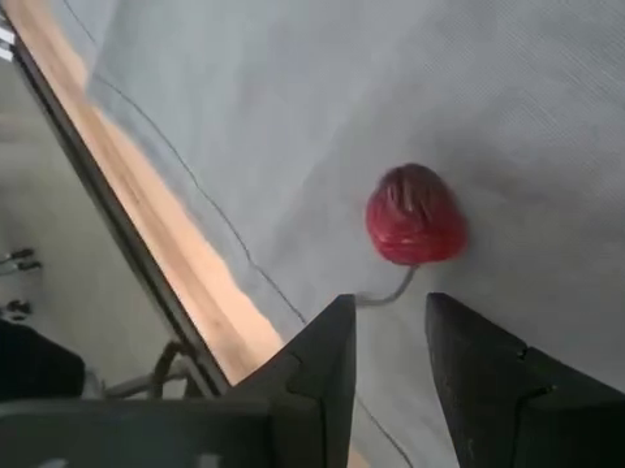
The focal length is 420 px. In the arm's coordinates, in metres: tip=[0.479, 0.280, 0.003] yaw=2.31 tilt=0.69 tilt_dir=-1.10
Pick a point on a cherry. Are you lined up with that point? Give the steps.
Cherry: pixel (414, 213)
Where the gripper would land if it went straight down: (409, 299)
Gap right in the image ≈ 0.009 m
Gap up in the image ≈ 0.025 m
Image right, in the arm's axes = (cos(yaw), sin(yaw)) = (cos(2.31), sin(2.31)) = (-0.674, 0.739)
Image up, in the arm's axes = (-sin(yaw), cos(yaw)) = (-0.739, -0.674)
Move = gap right × image right + gap up × image up = 0.009 × (-0.674, 0.739) + 0.025 × (-0.739, -0.674) = (-0.025, -0.010) m
Goal = tip + move = (0.479, 0.280) + (-0.025, -0.010) = (0.454, 0.270) m
Distance to move = √((-0.025)² + (-0.010)²) = 0.027 m
Lined up (within 0.02 m)? 0.027 ≥ 0.02, so no
